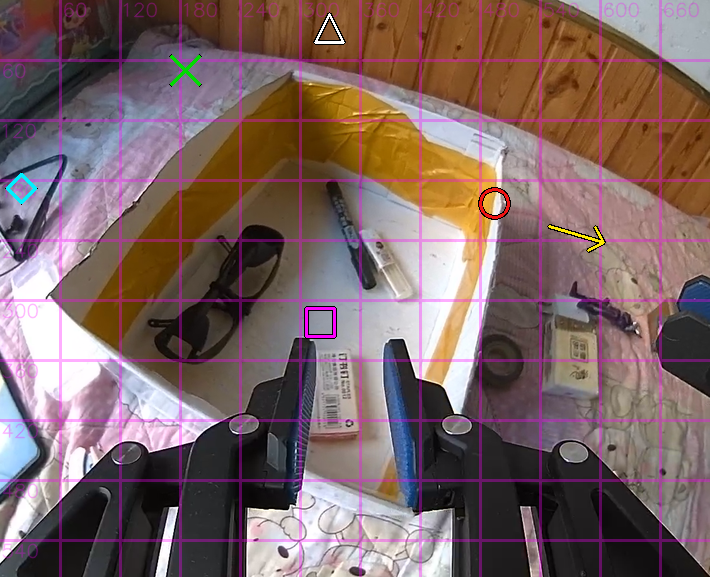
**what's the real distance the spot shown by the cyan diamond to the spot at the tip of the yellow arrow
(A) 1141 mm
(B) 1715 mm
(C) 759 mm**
(C) 759 mm

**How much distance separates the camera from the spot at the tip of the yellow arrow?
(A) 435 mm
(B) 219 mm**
(A) 435 mm

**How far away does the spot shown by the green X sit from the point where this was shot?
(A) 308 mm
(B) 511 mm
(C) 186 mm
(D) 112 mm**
(B) 511 mm

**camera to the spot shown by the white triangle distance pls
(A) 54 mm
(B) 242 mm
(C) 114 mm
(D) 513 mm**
(D) 513 mm

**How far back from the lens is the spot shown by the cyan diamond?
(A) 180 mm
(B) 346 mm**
(B) 346 mm

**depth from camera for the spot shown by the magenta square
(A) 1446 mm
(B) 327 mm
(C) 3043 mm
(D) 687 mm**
(B) 327 mm

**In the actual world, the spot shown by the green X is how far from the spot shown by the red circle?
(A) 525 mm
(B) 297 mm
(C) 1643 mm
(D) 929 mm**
(A) 525 mm

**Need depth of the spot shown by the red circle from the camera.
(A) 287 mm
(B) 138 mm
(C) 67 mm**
(A) 287 mm

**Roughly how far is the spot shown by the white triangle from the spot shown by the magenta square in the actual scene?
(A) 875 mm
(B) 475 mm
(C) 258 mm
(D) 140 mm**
(B) 475 mm

